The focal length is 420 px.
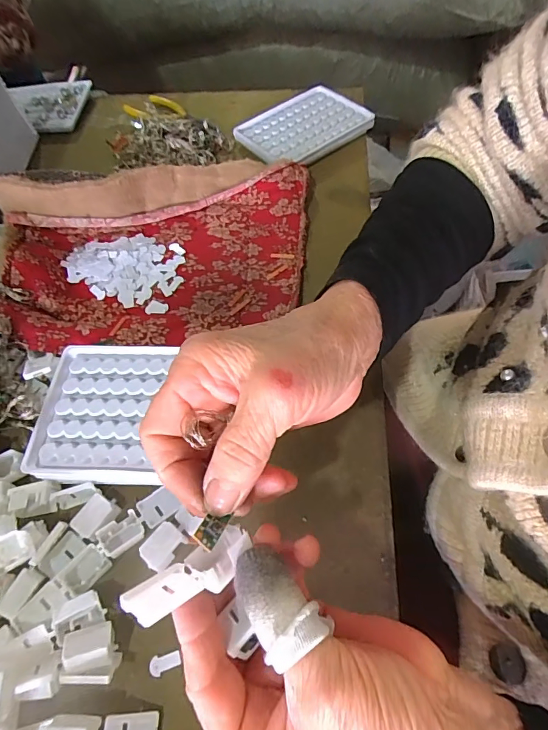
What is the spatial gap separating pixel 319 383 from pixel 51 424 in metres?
0.199

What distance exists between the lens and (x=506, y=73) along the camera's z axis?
0.788 feet

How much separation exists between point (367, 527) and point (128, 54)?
1.171 metres

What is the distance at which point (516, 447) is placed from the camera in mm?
212

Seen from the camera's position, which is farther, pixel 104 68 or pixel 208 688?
pixel 104 68

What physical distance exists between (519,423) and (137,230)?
1.147ft

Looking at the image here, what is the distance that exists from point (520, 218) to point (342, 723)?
0.989 feet

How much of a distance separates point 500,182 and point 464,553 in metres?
0.248

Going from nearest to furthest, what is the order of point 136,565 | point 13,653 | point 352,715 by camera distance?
1. point 352,715
2. point 13,653
3. point 136,565

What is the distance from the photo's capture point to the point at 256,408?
0.550 feet

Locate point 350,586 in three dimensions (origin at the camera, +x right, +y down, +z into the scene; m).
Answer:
(0.045, 0.131, 0.250)

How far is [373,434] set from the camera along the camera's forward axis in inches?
11.79

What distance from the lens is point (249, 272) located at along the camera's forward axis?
0.369 m

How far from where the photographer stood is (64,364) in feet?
0.989

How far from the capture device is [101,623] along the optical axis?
0.797ft

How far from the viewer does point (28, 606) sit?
0.246 meters

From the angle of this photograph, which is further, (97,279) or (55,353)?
(97,279)

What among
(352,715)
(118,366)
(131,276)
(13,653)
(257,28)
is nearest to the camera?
(352,715)

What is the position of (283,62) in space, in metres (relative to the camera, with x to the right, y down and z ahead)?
(0.026, -0.836, 1.147)

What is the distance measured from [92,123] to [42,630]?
502mm

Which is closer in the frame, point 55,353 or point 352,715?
point 352,715

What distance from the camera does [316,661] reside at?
0.158 m

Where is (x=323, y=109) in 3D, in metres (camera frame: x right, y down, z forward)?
(0.056, -0.293, 0.474)
